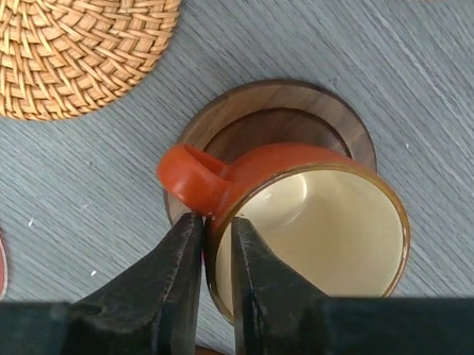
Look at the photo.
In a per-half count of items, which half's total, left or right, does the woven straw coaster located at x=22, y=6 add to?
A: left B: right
A: left
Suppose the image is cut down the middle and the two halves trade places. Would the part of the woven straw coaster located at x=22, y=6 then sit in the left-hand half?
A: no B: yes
A: no
